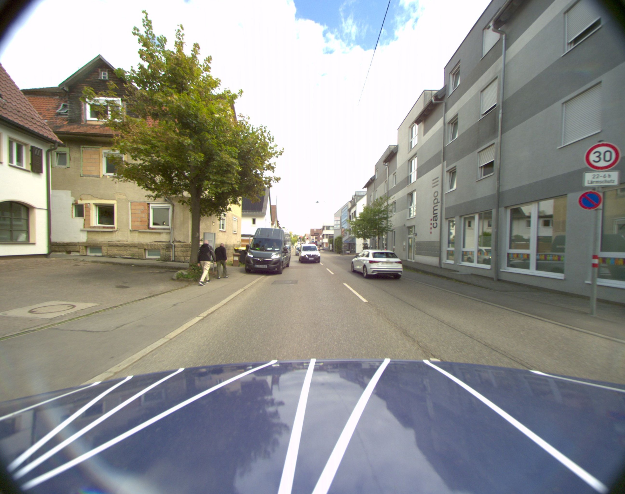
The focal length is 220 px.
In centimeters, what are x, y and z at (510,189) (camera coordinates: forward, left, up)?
(873, -781, 240)

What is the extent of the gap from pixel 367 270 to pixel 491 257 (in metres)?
5.43

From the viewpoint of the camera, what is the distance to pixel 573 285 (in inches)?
256

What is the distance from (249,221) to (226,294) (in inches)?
1378

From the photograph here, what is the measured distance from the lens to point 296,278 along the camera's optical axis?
37.3 ft

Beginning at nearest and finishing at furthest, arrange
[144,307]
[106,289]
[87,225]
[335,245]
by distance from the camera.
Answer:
[144,307] < [106,289] < [87,225] < [335,245]

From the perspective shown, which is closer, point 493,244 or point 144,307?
point 144,307

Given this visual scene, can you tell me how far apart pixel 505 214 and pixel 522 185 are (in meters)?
1.25

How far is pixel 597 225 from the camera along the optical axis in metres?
6.07

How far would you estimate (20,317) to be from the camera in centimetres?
471

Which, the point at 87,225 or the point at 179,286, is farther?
the point at 87,225

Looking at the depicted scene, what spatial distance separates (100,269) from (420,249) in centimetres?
1888

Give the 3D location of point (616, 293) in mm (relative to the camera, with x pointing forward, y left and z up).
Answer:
(5544, -7644, -1106)

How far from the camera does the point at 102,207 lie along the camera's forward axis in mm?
13787

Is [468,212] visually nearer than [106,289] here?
No

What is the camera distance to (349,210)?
53.9 metres

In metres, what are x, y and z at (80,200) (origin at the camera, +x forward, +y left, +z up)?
(13.56, 14.38, 3.01)

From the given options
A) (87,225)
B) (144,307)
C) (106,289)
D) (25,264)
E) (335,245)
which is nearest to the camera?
(144,307)

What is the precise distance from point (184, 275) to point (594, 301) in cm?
1321

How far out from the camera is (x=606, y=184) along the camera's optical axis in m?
4.62

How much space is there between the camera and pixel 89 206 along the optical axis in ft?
44.6

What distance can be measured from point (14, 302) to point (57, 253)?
1172 cm

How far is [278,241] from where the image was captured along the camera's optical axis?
12748mm
